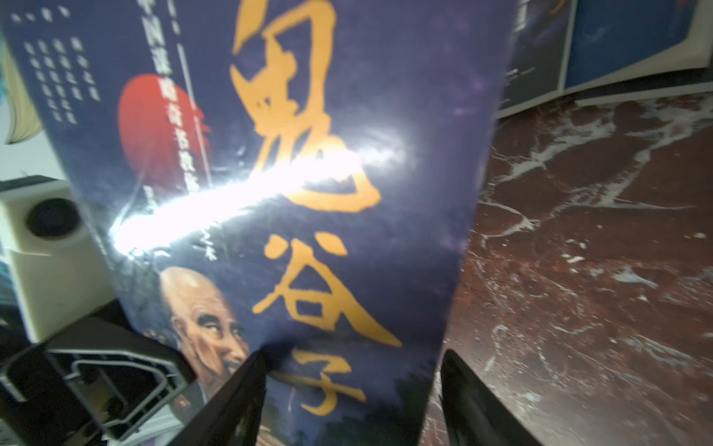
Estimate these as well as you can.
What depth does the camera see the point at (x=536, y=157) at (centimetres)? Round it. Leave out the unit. 30
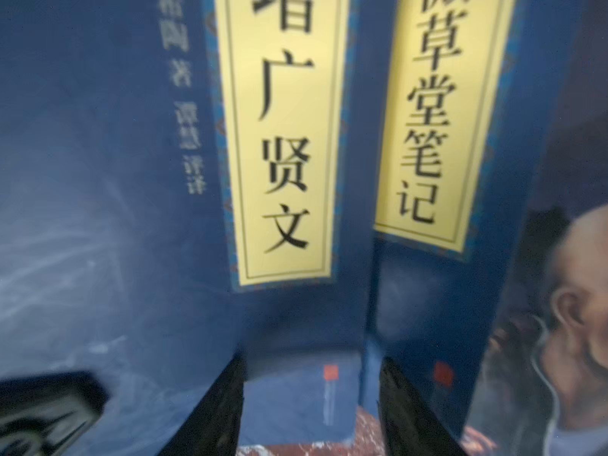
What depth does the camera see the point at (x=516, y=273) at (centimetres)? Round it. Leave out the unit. 8
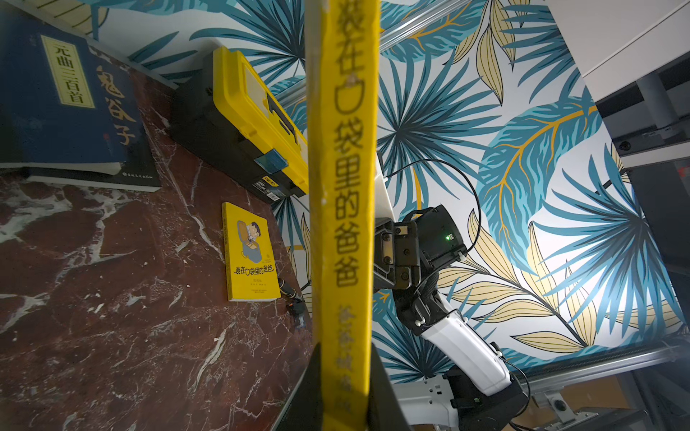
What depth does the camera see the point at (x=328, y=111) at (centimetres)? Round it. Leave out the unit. 5
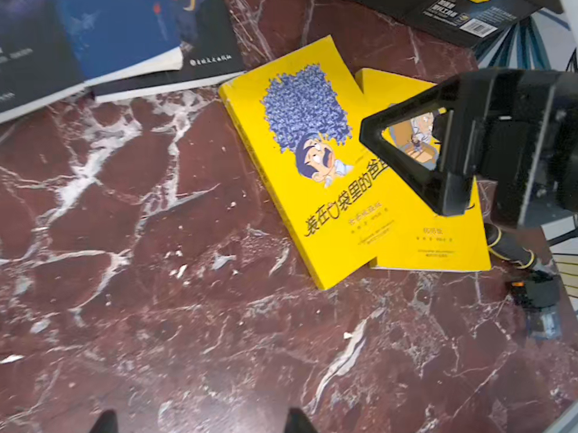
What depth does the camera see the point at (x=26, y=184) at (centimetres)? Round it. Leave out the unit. 27
